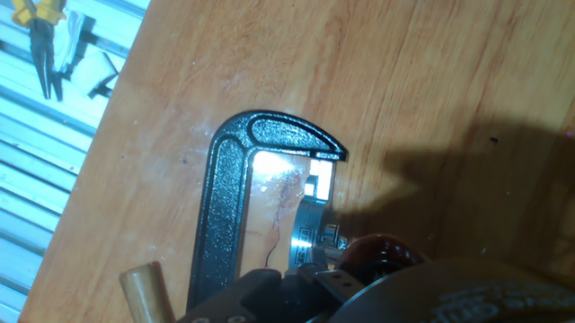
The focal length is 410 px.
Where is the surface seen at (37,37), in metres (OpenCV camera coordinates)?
(-0.257, -0.127, 0.409)

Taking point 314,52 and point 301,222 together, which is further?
point 314,52

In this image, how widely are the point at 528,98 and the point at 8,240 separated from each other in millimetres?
552

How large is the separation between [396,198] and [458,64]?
5.88 inches

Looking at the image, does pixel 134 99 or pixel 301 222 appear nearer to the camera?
pixel 301 222

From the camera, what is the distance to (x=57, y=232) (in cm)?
42.0

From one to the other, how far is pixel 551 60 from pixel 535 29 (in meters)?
0.04

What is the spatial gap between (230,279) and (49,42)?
0.983ft

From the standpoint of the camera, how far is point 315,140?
405 mm

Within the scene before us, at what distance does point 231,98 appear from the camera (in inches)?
16.38

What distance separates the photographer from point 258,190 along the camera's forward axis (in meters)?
0.41

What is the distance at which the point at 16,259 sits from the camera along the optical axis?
42.3cm

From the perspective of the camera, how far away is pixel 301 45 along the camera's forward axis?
16.32 inches

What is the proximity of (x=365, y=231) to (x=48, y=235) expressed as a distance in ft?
1.07

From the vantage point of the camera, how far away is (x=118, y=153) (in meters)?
0.42

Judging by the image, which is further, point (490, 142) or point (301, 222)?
point (490, 142)

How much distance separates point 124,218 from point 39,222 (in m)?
0.09

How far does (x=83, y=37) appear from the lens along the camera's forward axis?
0.42m

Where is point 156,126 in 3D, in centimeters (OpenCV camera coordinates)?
(-14.0, -3.8, 41.8)

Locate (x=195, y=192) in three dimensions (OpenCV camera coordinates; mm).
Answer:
(-100, 30, 417)

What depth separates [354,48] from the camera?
41.3 cm
